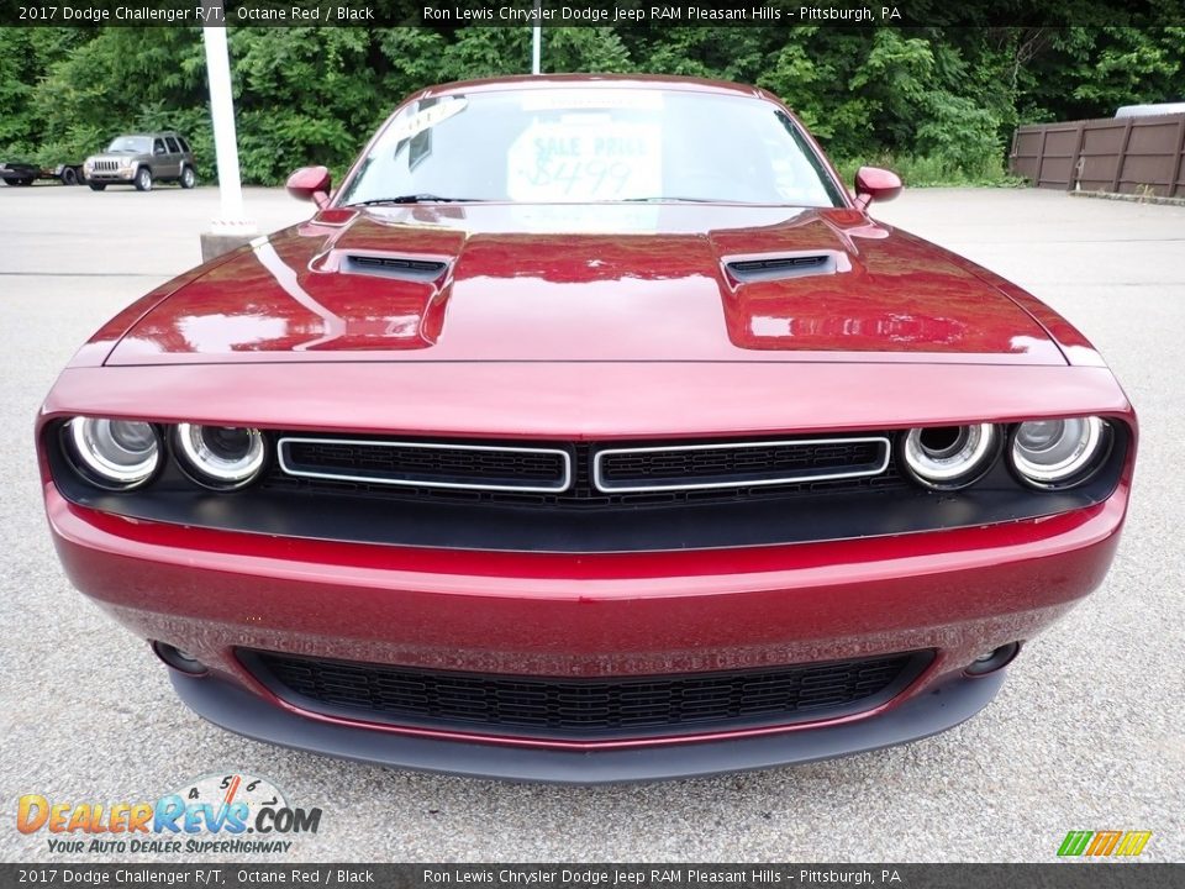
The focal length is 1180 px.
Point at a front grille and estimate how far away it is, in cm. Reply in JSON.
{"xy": [586, 697], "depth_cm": 191.9}
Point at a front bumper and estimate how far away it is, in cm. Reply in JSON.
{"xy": [586, 630], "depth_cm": 176.0}
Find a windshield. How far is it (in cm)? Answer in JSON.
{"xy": [593, 150], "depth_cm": 311.1}
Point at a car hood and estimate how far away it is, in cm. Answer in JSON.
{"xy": [589, 293], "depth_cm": 208.2}
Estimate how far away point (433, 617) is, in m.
1.78
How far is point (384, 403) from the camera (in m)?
1.78
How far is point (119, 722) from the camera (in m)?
2.38
